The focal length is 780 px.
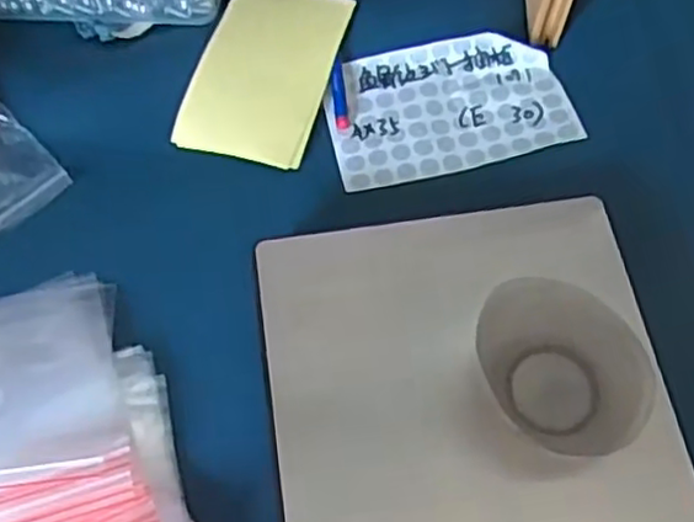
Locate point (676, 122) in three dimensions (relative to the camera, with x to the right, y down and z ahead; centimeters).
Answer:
(17.0, -7.1, 40.5)

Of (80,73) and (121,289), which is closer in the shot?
(121,289)

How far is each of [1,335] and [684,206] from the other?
0.33m

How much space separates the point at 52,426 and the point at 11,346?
4.7cm

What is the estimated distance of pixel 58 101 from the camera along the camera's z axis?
413 mm

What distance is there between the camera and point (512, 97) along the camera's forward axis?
0.41 meters

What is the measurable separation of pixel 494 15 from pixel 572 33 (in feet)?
0.14

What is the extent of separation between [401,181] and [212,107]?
0.11 metres

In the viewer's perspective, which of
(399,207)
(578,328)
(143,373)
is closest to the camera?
(578,328)

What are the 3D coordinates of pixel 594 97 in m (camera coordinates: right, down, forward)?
(0.130, -0.086, 0.412)

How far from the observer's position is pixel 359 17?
42.8 cm

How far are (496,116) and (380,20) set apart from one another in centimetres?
8.5

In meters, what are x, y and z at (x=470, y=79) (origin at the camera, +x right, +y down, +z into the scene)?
(0.066, -0.097, 0.419)

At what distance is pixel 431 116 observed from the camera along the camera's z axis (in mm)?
409

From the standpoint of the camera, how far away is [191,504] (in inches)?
12.58

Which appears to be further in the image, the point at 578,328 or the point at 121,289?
the point at 121,289

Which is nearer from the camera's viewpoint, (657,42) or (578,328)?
(578,328)

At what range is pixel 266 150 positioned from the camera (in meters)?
0.40

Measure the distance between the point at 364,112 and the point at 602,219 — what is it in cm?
13.6

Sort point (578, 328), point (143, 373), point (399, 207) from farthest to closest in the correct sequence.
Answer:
point (399, 207)
point (143, 373)
point (578, 328)

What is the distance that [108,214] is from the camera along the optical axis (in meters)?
0.39

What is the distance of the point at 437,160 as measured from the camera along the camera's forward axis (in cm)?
39.8

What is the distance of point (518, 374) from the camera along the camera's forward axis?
0.32 m
